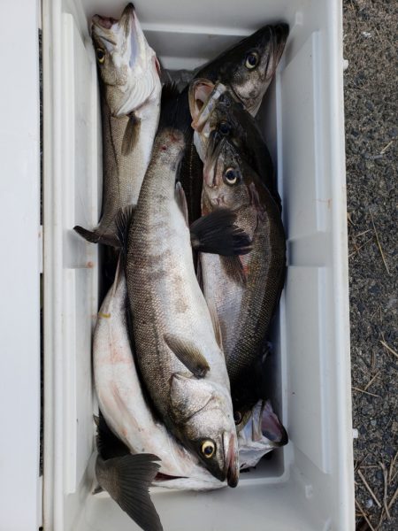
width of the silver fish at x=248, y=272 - 12.6 cm
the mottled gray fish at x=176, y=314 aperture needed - 11.0 cm
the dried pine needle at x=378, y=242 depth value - 137.0 cm
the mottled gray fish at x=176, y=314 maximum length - 54.9 cm
